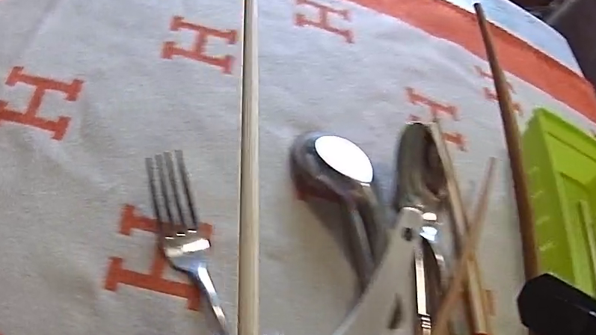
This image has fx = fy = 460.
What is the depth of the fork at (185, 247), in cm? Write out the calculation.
True size ≈ 2.3 cm
Endpoints: (164, 254), (208, 240)
Size in pixels = √((208 − 164)² + (254 − 240)²) = 46 px
Depth = focal length × true size / size in pixels = 460 × 2.3 / 46 = 23.0 cm
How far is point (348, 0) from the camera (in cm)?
35.2
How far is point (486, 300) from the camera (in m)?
0.25
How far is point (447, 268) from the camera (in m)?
0.25
